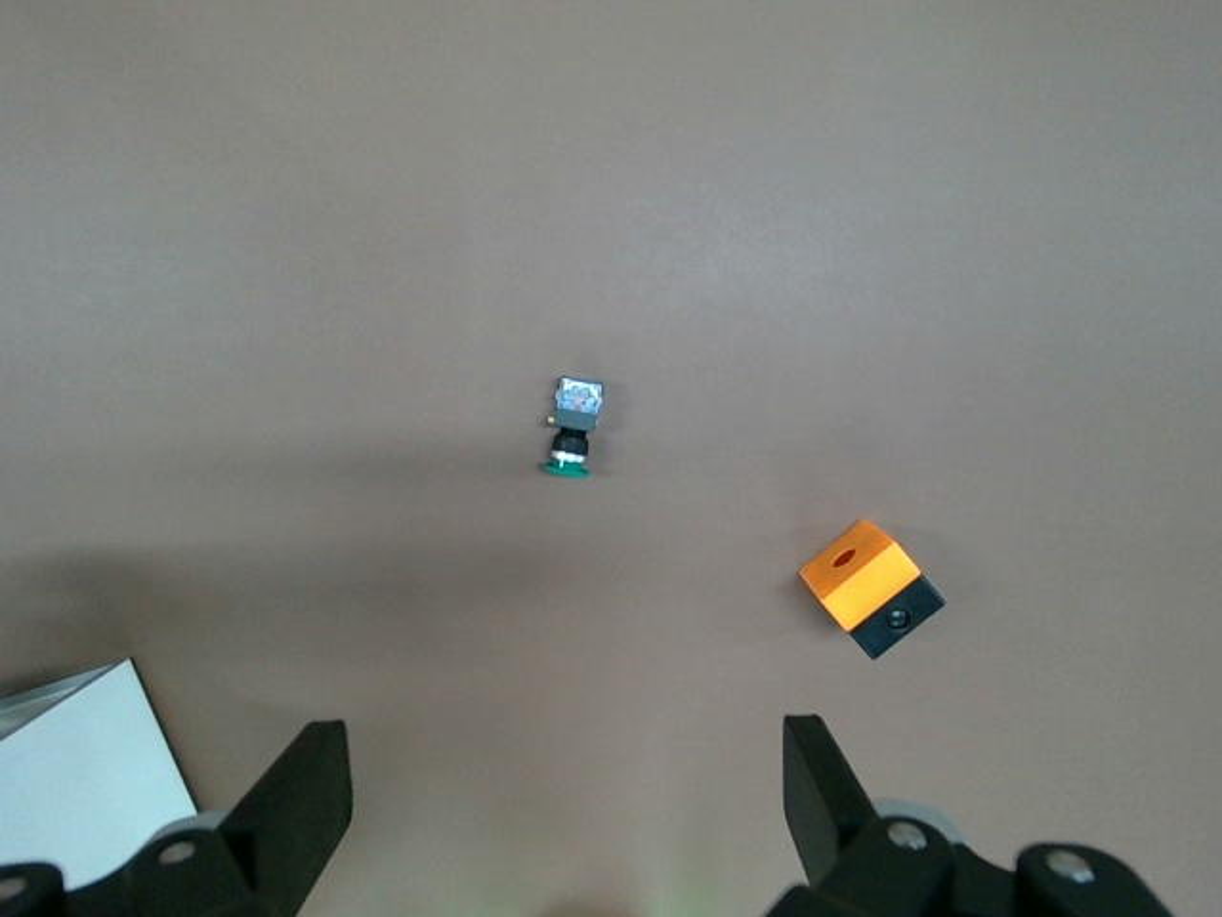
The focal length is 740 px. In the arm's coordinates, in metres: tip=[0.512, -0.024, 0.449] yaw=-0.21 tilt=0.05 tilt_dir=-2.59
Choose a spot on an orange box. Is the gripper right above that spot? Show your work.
Orange box: pixel (867, 585)
Where the gripper would land: (616, 451)
Error right in the image ≈ 0.189 m
Error up in the image ≈ -0.094 m
Image right, in the arm's axes = (cos(yaw), sin(yaw)) = (cos(-0.21), sin(-0.21)) = (0.978, -0.208)
Image up, in the arm's axes = (-sin(yaw), cos(yaw)) = (0.208, 0.978)
Move = error right × image right + error up × image up = 0.189 × (0.978, -0.208) + (-0.094) × (0.208, 0.978) = (0.165, -0.131) m
New position = tip + move = (0.512, -0.024) + (0.165, -0.131) = (0.677, -0.155) m
Distance to move = √(0.165² + (-0.131)²) = 0.211 m
Lined up (within 0.02 m)? 0.211 ≥ 0.02, so no
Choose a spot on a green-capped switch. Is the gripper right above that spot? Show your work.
Green-capped switch: pixel (569, 430)
Where the gripper would land: (616, 451)
Error right in the image ≈ -0.036 m
Error up in the image ≈ 0.020 m
Image right, in the arm's axes = (cos(yaw), sin(yaw)) = (cos(-0.21), sin(-0.21)) = (0.978, -0.208)
Image up, in the arm's axes = (-sin(yaw), cos(yaw)) = (0.208, 0.978)
Move = error right × image right + error up × image up = -0.036 × (0.978, -0.208) + 0.020 × (0.208, 0.978) = (-0.031, 0.027) m
New position = tip + move = (0.512, -0.024) + (-0.031, 0.027) = (0.481, 0.003) m
Distance to move = √((-0.031)² + 0.027²) = 0.041 m
Lined up (within 0.02 m)? 0.041 ≥ 0.02, so no
